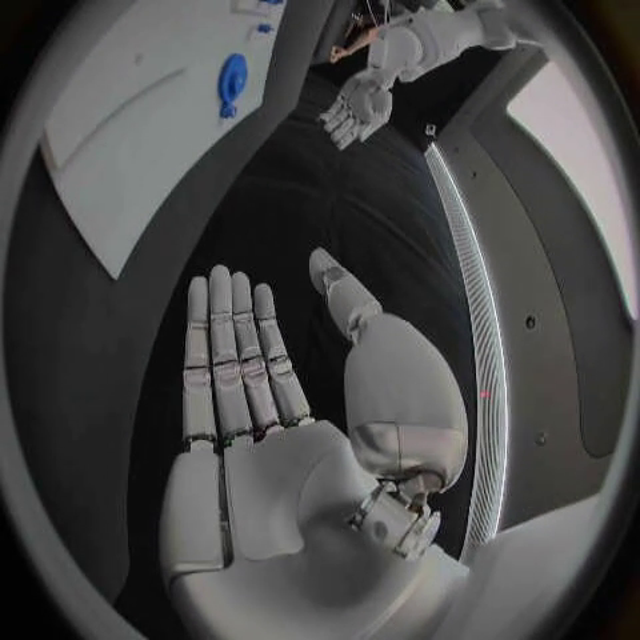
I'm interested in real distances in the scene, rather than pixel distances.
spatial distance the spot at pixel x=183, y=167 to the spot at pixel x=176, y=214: 2.6 in
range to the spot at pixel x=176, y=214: 8.0 in
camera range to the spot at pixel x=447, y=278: 43.5 in
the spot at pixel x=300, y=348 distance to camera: 22.9 in
